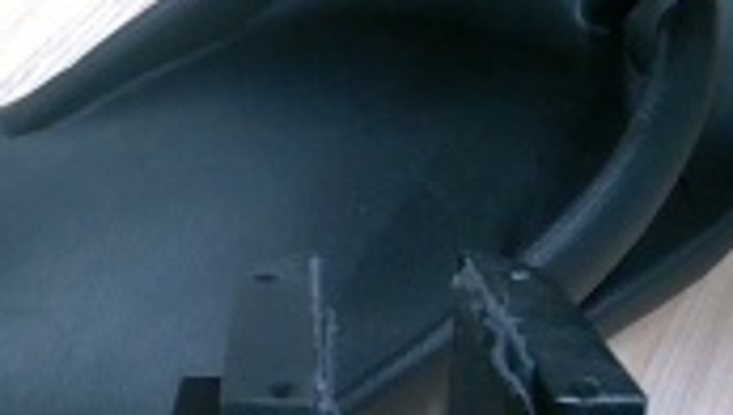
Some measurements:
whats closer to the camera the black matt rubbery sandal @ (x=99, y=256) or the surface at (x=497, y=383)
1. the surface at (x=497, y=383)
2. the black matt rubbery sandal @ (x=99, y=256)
1.
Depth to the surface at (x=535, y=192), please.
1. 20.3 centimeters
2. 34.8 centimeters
1.
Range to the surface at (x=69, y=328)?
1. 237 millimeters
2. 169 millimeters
2.
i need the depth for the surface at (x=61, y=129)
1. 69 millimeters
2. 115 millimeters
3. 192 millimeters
3.
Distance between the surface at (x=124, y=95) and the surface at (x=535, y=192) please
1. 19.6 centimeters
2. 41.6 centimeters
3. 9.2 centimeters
3.
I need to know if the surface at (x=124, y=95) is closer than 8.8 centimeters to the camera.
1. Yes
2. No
2.
